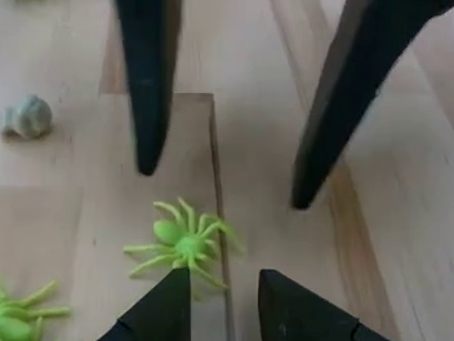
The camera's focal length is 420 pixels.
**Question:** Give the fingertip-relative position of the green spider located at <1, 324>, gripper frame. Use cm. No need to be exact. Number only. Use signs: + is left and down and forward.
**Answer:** +6, +1, -1

